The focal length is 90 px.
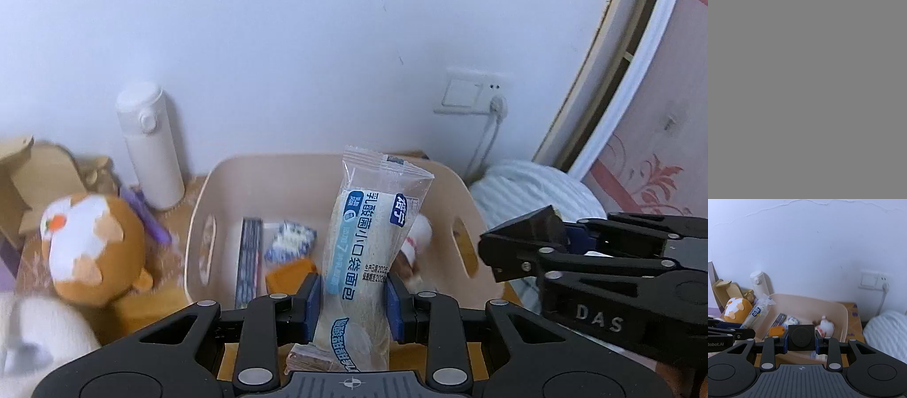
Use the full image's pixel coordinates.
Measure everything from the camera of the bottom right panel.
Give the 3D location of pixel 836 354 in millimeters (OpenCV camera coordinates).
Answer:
(23, 41, 60)

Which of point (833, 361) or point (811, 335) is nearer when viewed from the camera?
point (833, 361)

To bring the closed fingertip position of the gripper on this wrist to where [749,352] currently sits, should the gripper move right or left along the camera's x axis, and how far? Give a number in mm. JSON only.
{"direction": "left", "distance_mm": 40}

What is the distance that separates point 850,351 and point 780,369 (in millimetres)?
58

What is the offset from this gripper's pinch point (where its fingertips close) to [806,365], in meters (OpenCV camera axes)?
(0.005, 0.001, -0.077)

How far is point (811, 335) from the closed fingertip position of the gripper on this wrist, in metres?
0.027

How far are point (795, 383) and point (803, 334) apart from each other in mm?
67

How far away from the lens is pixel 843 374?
0.041 metres

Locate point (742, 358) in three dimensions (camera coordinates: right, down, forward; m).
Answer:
(-0.046, 0.042, 0.046)

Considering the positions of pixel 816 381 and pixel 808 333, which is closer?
pixel 816 381

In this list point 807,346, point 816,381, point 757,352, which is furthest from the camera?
point 807,346

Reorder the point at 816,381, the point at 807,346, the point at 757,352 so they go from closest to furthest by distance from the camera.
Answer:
the point at 816,381 < the point at 757,352 < the point at 807,346

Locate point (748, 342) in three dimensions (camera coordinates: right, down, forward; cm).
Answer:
(-5.4, 4.1, 6.8)

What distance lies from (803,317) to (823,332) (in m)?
0.115

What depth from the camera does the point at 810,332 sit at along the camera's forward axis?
104 mm

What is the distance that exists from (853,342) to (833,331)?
0.664 ft

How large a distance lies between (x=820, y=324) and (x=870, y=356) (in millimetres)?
226

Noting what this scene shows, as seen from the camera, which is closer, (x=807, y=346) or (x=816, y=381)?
(x=816, y=381)

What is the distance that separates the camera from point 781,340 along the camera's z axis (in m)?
0.091

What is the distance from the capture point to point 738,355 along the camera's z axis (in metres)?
0.047

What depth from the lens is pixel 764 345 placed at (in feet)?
0.225

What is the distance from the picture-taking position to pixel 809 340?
9.7 centimetres

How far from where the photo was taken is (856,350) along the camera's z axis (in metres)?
0.061

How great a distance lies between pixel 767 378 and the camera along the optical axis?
3.5 centimetres

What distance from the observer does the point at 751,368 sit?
0.039 m
